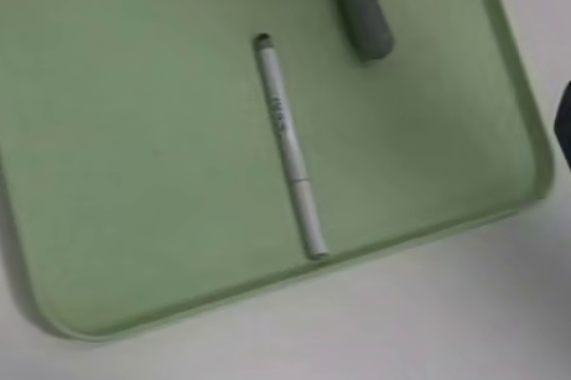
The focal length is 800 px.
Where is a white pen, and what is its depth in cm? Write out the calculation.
Location: (270, 69)
Edges: (262, 35), (318, 258)
Size in pixels = √((318 − 262)² + (258 − 35)²) = 230 px
Physical size ≈ 13.6 cm
Depth = focal length × physical size ÷ size in pixels = 800 × 13.6 ÷ 230 = 47.3 cm
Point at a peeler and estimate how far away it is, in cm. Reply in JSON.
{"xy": [364, 20], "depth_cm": 50.3}
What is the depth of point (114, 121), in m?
0.435
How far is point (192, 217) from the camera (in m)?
0.440
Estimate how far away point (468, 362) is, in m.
0.498
